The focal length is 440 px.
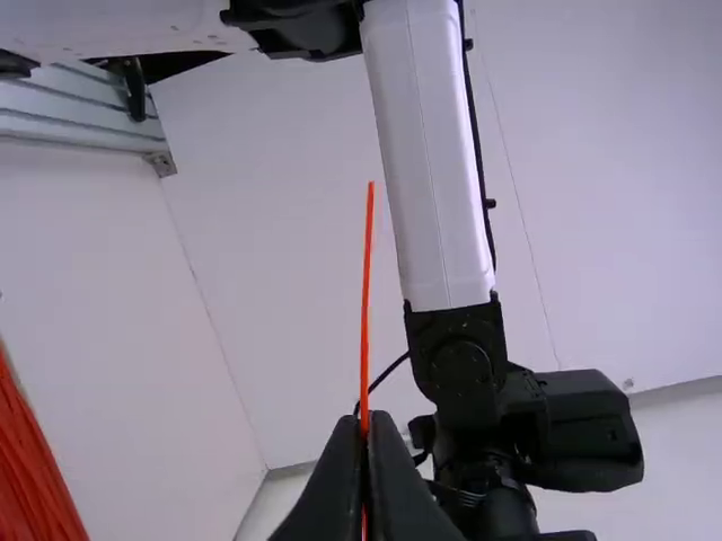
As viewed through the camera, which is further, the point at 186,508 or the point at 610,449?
the point at 186,508

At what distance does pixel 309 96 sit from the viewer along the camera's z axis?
2.452 feet

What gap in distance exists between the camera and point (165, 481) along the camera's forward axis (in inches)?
24.30

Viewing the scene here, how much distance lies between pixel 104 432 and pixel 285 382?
1.193ft

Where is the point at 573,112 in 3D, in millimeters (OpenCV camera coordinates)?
(338, -262, 703)

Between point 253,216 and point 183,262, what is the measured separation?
154mm

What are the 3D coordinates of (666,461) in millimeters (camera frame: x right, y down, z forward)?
(464, 284, 669)

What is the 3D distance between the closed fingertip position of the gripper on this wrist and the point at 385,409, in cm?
79.2

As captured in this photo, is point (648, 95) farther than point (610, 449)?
Yes

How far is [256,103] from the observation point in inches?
29.92

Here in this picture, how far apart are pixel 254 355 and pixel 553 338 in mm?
554

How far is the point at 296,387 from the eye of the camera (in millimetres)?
861

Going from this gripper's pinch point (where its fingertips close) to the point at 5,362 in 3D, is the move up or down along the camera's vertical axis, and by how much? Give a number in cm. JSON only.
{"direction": "down", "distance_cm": 5.3}

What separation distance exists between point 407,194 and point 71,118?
1.778ft

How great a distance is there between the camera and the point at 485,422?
0.267 meters

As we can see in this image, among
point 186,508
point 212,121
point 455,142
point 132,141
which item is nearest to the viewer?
point 455,142

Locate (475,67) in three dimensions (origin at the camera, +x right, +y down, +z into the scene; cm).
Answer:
(18.1, -33.5, 70.6)

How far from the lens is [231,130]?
30.45 inches

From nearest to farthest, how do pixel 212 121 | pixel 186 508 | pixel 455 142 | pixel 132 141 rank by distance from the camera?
pixel 455 142 < pixel 186 508 < pixel 132 141 < pixel 212 121

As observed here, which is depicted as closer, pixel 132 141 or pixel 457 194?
pixel 457 194

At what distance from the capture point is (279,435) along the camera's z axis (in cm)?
88.6

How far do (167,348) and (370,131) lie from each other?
487 millimetres

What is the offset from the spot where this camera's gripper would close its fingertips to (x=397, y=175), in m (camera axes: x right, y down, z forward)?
(0.020, -0.093, 0.160)

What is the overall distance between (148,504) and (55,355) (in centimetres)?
23.4

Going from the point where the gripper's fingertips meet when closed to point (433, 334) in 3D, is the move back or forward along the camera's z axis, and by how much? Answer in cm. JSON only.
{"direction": "forward", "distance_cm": 16.8}

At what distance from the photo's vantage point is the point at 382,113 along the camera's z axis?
0.251 meters

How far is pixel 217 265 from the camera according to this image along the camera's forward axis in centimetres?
82.4
